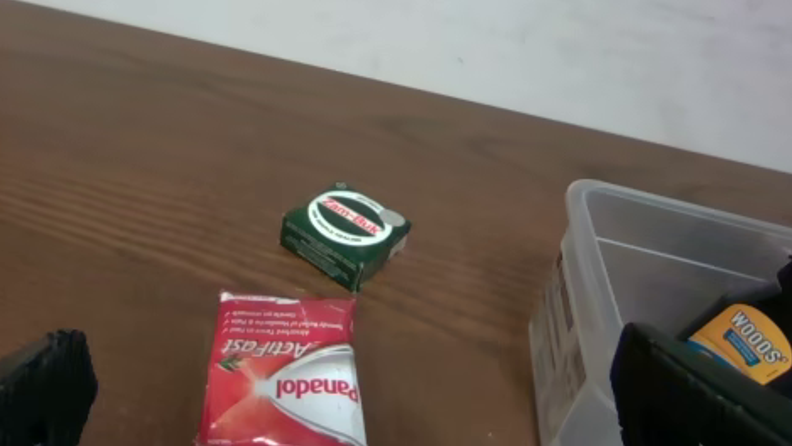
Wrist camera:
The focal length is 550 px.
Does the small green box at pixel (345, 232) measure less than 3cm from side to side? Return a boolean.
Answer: false
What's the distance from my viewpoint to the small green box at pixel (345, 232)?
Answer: 34.4cm
